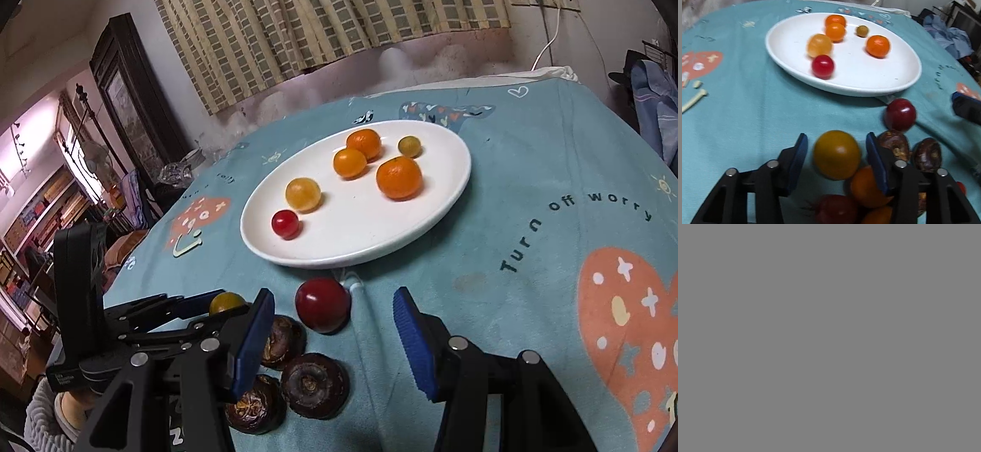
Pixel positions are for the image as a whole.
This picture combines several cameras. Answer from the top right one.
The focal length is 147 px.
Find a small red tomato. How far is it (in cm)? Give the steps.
Pixel: (823, 66)
Edge pixels: (812, 67), (834, 67)
Span in the image = 834 − 812 = 22 px
Actual span ≈ 2.7 cm
Distance from the camera = focal length × actual span / span in the image = 147 × 2.7 / 22 = 18.0 cm
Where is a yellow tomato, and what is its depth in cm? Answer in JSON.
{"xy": [819, 45], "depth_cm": 19.3}
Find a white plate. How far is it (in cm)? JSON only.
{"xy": [788, 43], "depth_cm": 22.8}
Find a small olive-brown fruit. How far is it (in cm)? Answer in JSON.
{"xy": [862, 31], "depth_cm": 28.6}
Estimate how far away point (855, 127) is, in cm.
15.3
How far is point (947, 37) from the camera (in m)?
0.80
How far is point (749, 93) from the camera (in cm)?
15.2
